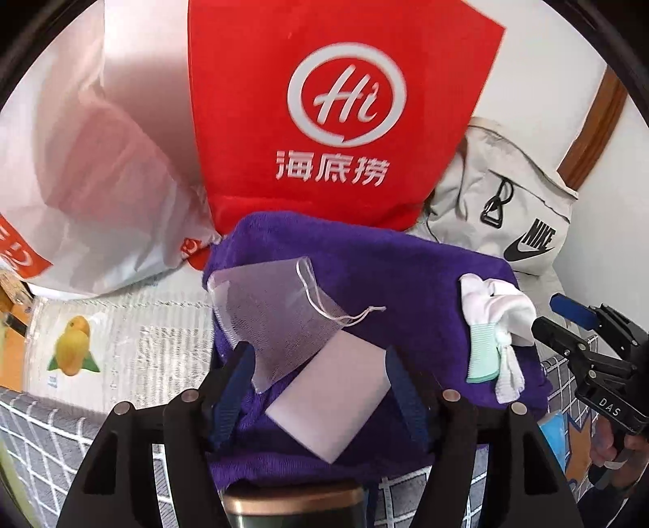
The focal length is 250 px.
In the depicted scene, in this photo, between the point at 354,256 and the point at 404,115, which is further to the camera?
the point at 354,256

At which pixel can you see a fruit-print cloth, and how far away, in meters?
[122, 337], 0.171 meters

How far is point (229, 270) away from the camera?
162 mm

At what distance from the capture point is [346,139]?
0.560ft

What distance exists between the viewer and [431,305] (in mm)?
241

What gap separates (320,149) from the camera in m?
0.177

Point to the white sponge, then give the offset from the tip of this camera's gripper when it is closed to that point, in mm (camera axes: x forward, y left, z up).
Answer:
(329, 402), offset (9, -6, -38)

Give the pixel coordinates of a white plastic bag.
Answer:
[93, 162]

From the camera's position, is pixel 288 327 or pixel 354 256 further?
pixel 354 256

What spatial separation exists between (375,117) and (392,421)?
236 millimetres

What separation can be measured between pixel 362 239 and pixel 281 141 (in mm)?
120

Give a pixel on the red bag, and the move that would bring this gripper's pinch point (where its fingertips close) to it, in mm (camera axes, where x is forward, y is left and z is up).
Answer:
(325,101), offset (11, -4, 161)

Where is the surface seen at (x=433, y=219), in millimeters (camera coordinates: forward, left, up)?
(299, -149, 83)

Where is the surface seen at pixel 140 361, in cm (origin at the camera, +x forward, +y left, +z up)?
(16.6, 15.5, -6.8)

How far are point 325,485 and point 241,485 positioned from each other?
1.90 inches

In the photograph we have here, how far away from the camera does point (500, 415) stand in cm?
6.0

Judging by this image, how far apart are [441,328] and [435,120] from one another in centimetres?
19.5

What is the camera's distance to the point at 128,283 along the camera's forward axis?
17.8 centimetres

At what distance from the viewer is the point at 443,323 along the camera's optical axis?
0.233 metres

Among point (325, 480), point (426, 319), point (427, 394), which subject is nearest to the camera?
point (427, 394)

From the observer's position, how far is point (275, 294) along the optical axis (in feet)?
0.617

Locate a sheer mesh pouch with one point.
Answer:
(276,308)
